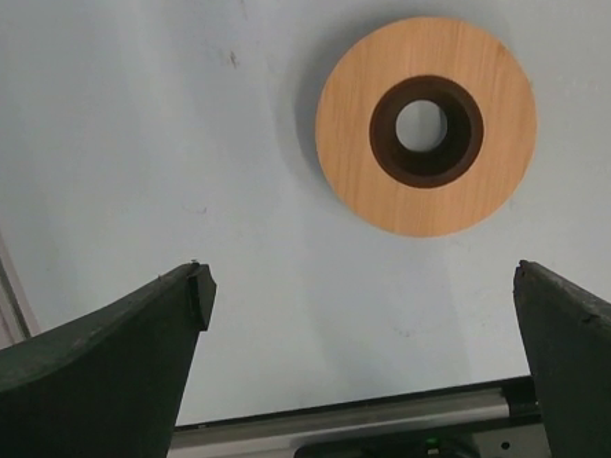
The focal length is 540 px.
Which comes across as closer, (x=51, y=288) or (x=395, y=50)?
(x=395, y=50)

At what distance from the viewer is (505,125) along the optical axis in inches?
10.89

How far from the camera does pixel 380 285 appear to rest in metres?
0.345

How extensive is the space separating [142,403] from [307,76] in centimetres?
23.0

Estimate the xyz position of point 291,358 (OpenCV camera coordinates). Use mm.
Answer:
(-9, 87, 371)

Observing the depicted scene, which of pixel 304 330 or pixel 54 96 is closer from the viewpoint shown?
pixel 54 96

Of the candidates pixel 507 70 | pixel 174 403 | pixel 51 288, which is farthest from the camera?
pixel 51 288

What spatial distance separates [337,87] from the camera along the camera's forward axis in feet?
0.920

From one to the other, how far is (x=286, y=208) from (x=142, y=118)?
0.099 m

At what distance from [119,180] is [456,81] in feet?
0.683

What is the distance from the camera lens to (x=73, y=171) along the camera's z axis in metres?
0.340

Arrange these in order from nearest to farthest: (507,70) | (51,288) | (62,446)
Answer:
(62,446), (507,70), (51,288)

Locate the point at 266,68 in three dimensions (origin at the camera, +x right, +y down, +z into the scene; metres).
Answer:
(-0.022, -0.092, 0.306)

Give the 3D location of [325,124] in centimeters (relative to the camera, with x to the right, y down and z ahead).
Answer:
(1.1, -5.6, 28.8)

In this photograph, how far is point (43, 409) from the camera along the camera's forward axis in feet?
0.265

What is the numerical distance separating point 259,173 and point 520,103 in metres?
0.155

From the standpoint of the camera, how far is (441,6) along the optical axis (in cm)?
28.4

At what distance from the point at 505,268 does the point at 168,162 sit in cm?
21.9

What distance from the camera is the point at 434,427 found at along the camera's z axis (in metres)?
0.375

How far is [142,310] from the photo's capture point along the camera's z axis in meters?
0.114

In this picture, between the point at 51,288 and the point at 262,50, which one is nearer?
the point at 262,50

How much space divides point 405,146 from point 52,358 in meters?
0.253

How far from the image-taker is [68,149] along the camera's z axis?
0.336 metres
